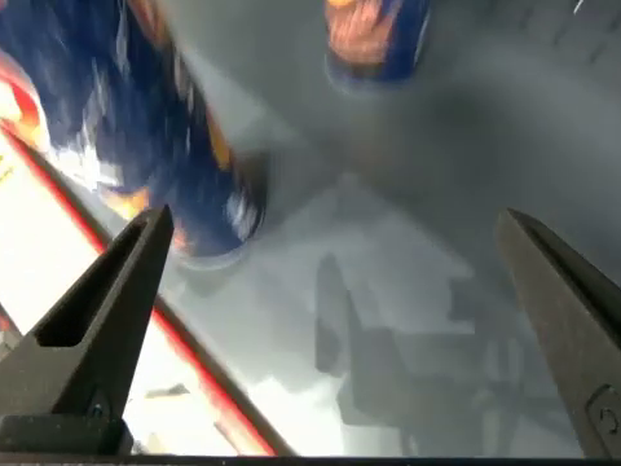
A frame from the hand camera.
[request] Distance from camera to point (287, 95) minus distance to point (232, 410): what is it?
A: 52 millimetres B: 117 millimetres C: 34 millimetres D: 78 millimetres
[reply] D: 78 millimetres
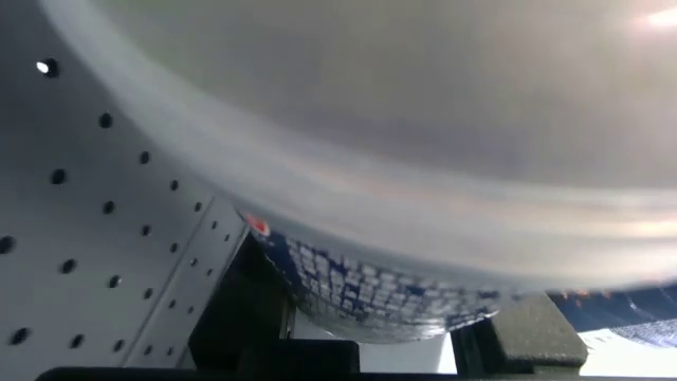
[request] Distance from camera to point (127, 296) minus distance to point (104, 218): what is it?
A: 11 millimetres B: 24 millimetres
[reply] B: 24 millimetres
